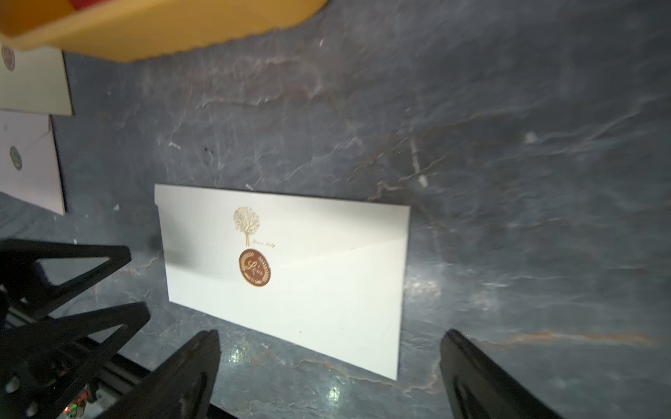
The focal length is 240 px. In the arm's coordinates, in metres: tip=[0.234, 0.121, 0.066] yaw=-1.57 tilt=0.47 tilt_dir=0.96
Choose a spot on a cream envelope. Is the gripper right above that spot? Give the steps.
Cream envelope: at (325, 300)
Where the gripper would land: (367, 274)
Offset right in the picture ≈ -0.029 m
Offset up in the picture ≈ -0.024 m
Picture right, in the arm's axes = (cos(yaw), sin(yaw)) = (cos(-1.57), sin(-1.57)) = (0.001, -1.000)
Picture up, in the arm's axes = (-sin(yaw), cos(yaw)) = (1.000, 0.001)
Move = offset right × picture right + offset up × picture up = -0.029 × (0.001, -1.000) + (-0.024) × (1.000, 0.001) = (-0.024, 0.029) m
New position = tip + move = (0.234, 0.121) + (-0.024, 0.029) = (0.210, 0.150) m
Distance to move = √((-0.024)² + 0.029²) = 0.038 m
Lined up (within 0.02 m)? 0.038 ≥ 0.02, so no
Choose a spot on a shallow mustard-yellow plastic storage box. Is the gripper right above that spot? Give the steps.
Shallow mustard-yellow plastic storage box: at (117, 29)
Where the gripper would land: (367, 274)
Offset right in the picture ≈ -0.120 m
Offset up in the picture ≈ 0.127 m
Picture right, in the arm's axes = (cos(yaw), sin(yaw)) = (cos(-1.57), sin(-1.57)) = (0.001, -1.000)
Picture up, in the arm's axes = (-sin(yaw), cos(yaw)) = (1.000, 0.001)
Move = offset right × picture right + offset up × picture up = -0.120 × (0.001, -1.000) + 0.127 × (1.000, 0.001) = (0.127, 0.120) m
New position = tip + move = (0.234, 0.121) + (0.127, 0.120) = (0.361, 0.241) m
Distance to move = √(0.127² + 0.120²) = 0.175 m
Lined up (within 0.02 m)? 0.175 ≥ 0.02, so no
